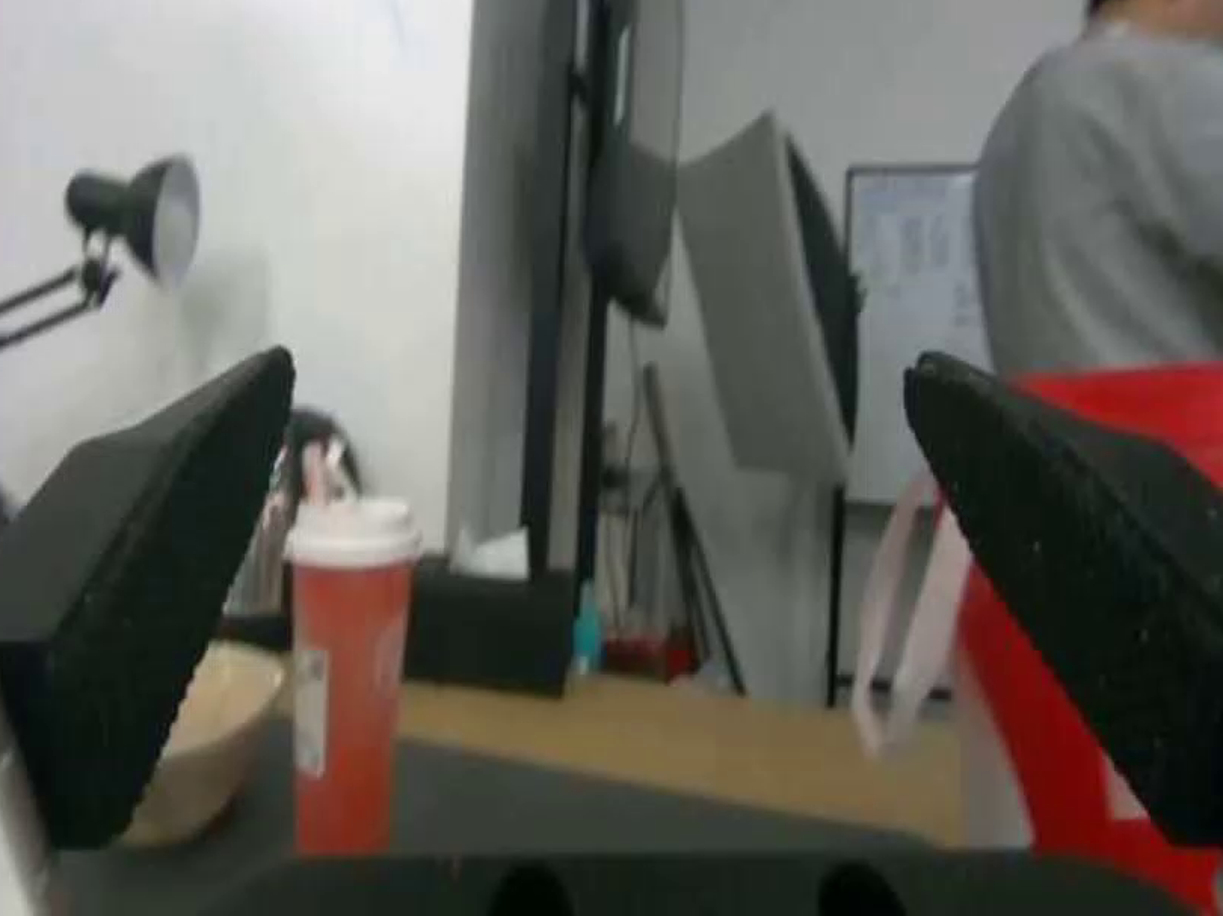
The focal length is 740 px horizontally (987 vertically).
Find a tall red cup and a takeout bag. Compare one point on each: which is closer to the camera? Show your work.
Tall red cup: at (348, 676), depth ≈ 45.8 cm
Takeout bag: at (1036, 717), depth ≈ 36.4 cm
Depths: 36.4 < 45.8
Answer: takeout bag
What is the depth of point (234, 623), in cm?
85.8
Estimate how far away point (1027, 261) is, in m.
1.052
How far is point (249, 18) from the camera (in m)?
1.048
